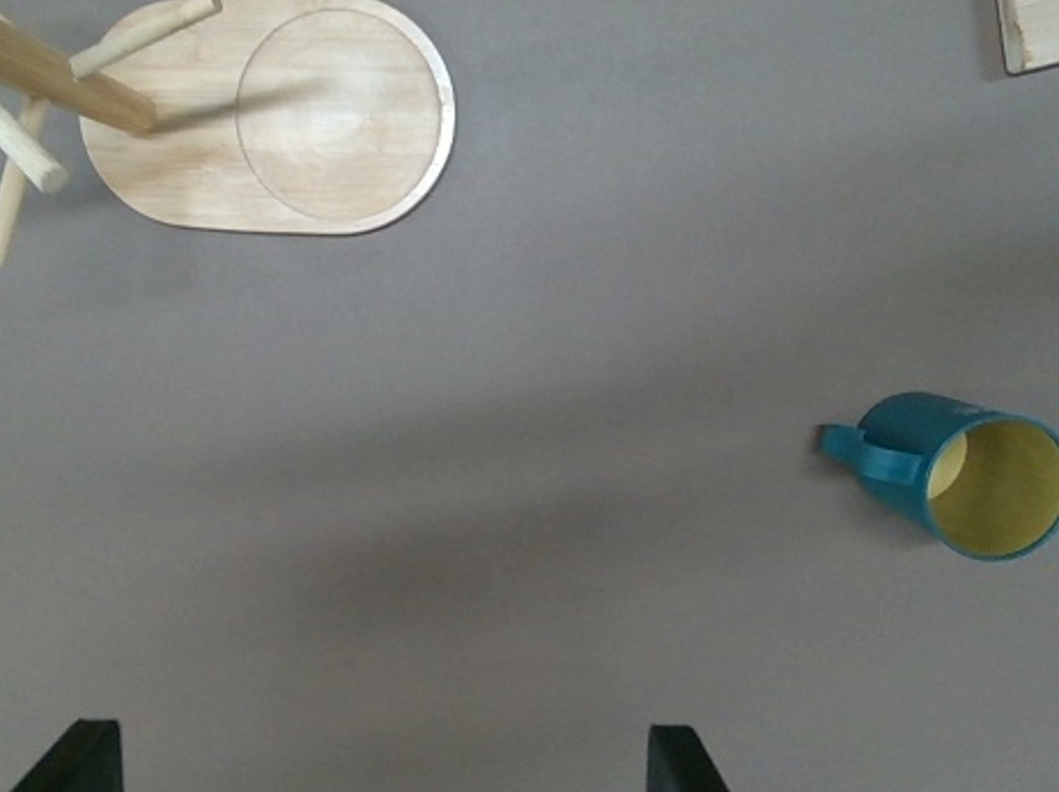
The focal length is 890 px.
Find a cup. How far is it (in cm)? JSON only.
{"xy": [979, 476], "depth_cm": 51.6}
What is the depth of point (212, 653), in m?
0.577
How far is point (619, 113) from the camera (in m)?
0.519
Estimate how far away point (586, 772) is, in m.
0.591
